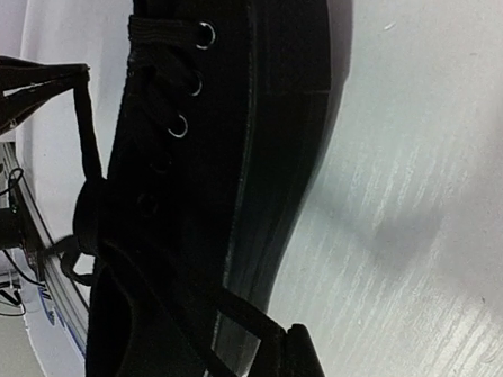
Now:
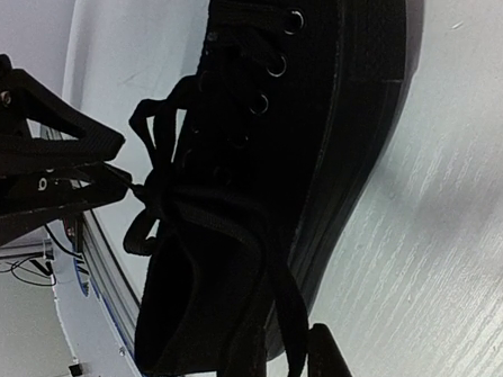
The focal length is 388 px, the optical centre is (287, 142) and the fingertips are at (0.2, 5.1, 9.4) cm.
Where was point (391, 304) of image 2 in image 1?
[341, 329]
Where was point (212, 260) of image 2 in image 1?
[148, 294]
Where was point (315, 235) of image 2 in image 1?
[249, 263]
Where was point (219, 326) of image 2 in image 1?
[167, 359]
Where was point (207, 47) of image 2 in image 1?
[130, 69]
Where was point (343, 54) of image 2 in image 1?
[257, 67]
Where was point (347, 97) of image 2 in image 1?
[265, 113]
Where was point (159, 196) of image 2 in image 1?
[89, 232]
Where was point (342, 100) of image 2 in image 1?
[262, 117]
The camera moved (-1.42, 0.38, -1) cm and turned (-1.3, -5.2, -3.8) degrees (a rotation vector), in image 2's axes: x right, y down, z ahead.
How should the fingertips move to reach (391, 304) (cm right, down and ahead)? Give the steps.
In image 1: (341, 329)
Lens distortion: too large to triangulate
Depth by eye ≈ 14.6 cm
Right of the camera ≈ 4.2 cm
Down from the camera ≈ 6.6 cm
Offset = (right, down, depth) - fingertips = (4.2, 6.6, 14.6) - (0.2, 5.1, 9.4) = (4.0, 1.5, 5.2) cm
Is that point where the fingertips would close? no
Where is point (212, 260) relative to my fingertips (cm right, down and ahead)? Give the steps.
In image 1: (148, 294)
Lens distortion: too large to triangulate
Depth by eye ≈ 14.9 cm
Right of the camera ≈ -3.0 cm
Down from the camera ≈ 4.7 cm
Offset = (right, down, depth) - fingertips = (-3.0, 4.7, 14.9) - (0.2, 5.1, 9.4) = (-3.2, -0.4, 5.5) cm
Is that point where the fingertips would close? no
